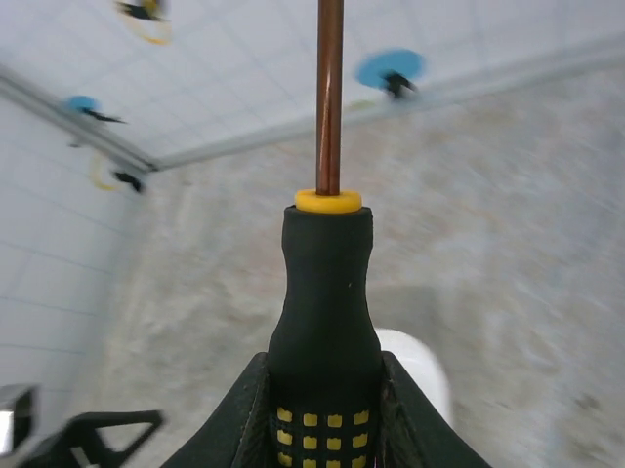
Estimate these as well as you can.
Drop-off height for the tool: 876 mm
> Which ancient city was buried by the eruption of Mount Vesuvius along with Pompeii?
Herculaneum was buried along with Pompeii when Vesuvius erupted in AD 79.
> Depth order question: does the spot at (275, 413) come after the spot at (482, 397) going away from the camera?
No.
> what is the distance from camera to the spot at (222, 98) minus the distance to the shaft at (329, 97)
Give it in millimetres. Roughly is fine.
516 mm.
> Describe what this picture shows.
A gripper holds a dark-handled tool upright above a mottled grey surface, with white gridded panels and a few blue and yellow items blurred in the background.
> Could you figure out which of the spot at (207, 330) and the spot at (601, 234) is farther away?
The spot at (207, 330).
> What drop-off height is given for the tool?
The drop-off height given is 876 mm.
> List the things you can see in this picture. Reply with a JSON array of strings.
["tool with a dark handle and a copper-coloured shaft", "black gripper fingers", "round blue objects", "yellow loops", "white rounded object", "mottled grey surface", "white panels with grid lines"]
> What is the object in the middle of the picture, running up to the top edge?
It looks like a screwdriver, held with its shaft pointing up.
